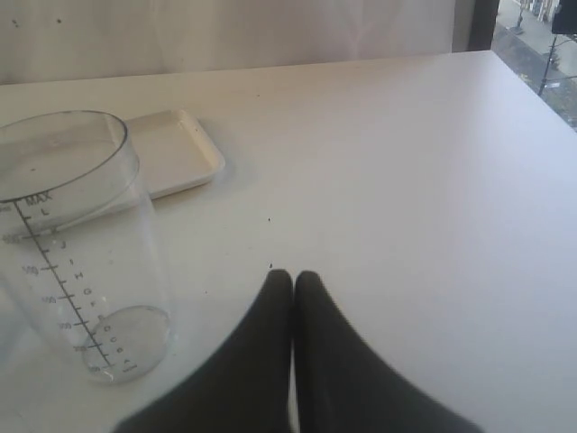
Q1. How far sideways must you move the gripper to be aligned with the measuring cup @ (83, 272)? Roughly is fine. Reply in plain English.
A1. 10 cm to the left to line up with the measuring cup @ (83, 272).

Q2. would 20 cm of forward travel leave the gripper short of the white tray @ (181, 158)
A2. Yes

Q3. Which side would I find the white tray @ (181, 158) on relative to my fingers, left or right? Tell me briefly.
A3. Going by the photo, left.

Q4. What forward distance along the tool axis separates the fingertips from the measuring cup @ (83, 272)? Roughly is fine. Tell me briefly.
A4. About 9 cm along the axis.

